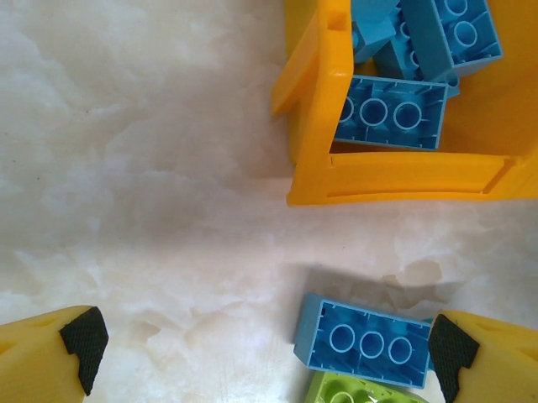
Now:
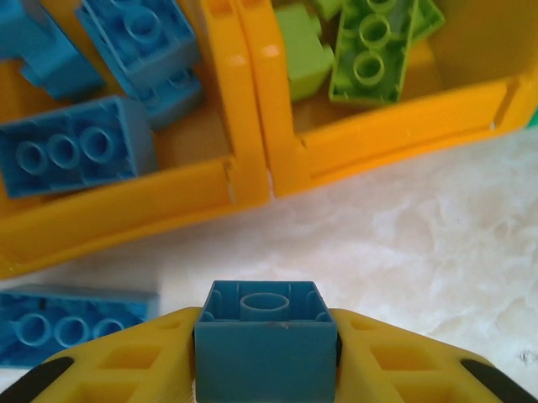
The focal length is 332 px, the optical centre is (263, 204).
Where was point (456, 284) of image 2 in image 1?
out of view
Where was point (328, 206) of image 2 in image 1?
[500, 217]
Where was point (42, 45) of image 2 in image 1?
[374, 20]
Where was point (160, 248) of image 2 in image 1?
[378, 215]
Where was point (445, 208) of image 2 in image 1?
out of view
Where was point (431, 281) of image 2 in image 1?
out of view
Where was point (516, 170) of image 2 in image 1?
out of view
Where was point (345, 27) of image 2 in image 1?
out of view
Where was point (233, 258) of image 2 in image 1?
[429, 238]
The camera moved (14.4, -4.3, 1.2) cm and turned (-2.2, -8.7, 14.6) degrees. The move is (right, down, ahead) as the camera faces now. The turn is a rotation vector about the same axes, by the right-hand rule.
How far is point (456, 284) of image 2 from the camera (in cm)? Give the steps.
In image 1: out of view, so can't triangulate
Depth: about 17.2 cm
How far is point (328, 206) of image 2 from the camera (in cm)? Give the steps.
In image 1: (500, 217)
Lens distortion: small
Corrected for the turn = (500, 217) rotated by (2.2, 8.7, -14.6) degrees = (580, 130)
Disparity in x = 580 - 328 = 252 px
Pixels from centre = 580 - 263 = 317 px
Depth = (focal length * move right - pixels from centre * move ahead) / disparity = (332 * 14.4 - 317 * 1.2) / 252 = (4780.8 - 380.4) / 252 = 4400.4 / 252 = 17.5 cm
